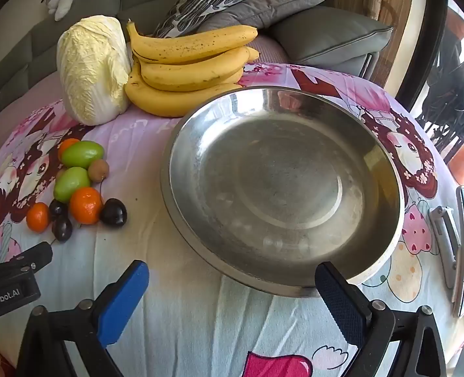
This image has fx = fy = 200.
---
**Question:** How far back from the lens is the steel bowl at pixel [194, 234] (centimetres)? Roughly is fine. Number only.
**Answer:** 13

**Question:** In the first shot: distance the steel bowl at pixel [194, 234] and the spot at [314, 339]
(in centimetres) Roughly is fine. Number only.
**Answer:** 12

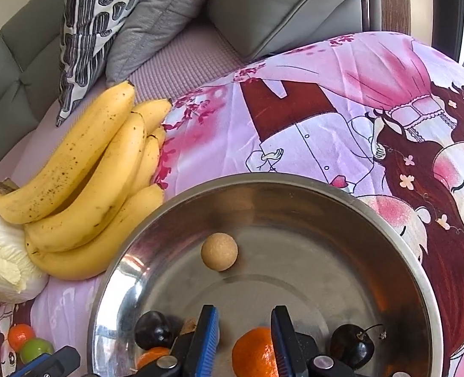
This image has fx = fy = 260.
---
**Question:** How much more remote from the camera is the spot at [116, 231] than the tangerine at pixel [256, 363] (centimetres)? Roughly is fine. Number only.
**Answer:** 11

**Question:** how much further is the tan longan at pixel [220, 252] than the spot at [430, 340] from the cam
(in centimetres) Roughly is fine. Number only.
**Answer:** 8

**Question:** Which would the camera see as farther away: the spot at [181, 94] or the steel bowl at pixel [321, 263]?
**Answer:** spot at [181, 94]

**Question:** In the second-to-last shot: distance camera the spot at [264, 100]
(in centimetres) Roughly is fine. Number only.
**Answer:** 23

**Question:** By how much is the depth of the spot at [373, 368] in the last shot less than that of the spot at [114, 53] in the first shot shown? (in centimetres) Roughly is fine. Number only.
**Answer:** 6

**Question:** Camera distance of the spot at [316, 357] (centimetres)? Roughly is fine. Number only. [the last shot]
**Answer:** 7

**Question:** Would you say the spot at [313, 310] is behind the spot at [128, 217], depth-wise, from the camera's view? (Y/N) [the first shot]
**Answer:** N.

